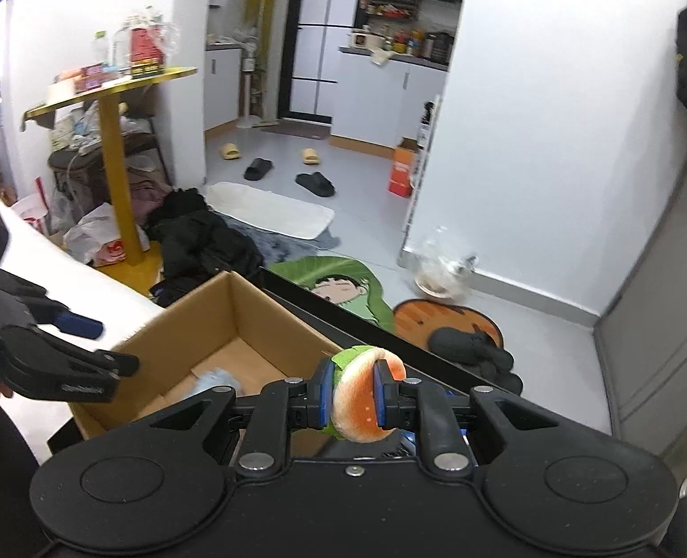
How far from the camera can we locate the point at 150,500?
3.9 centimetres

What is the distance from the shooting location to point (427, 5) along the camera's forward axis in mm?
1742

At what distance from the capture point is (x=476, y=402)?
8.2 centimetres

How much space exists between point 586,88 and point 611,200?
1.258 ft

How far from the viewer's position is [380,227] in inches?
56.95

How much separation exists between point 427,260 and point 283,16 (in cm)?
252.2

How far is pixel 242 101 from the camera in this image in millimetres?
2412

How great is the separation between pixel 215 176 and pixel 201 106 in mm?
437

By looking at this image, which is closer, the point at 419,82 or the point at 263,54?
the point at 419,82

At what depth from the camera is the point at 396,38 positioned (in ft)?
6.197

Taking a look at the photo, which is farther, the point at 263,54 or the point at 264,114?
the point at 264,114

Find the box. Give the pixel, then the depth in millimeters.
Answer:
(239, 322), 330 millimeters

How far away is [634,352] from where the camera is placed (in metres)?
0.769

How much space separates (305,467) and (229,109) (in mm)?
2798

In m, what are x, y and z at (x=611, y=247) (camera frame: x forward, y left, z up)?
(0.893, -0.950, 0.119)

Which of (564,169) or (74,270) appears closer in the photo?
(74,270)

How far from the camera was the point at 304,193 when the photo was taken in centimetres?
161.8

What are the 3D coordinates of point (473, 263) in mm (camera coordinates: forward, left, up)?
(1064, -439, 54)
